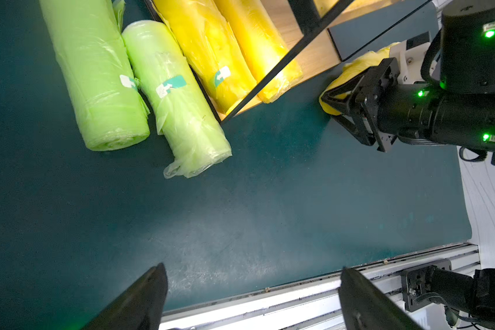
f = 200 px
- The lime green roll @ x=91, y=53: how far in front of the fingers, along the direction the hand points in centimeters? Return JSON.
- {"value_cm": 11.3}
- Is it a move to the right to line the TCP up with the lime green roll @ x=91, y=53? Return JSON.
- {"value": false}
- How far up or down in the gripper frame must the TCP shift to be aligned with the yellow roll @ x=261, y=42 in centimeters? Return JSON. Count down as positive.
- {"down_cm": -10.6}
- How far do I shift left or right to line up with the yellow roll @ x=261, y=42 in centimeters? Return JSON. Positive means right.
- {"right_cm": 0.9}
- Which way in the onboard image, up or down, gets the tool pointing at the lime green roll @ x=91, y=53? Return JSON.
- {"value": "up"}
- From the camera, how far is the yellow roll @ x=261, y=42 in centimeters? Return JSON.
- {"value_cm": 21.1}
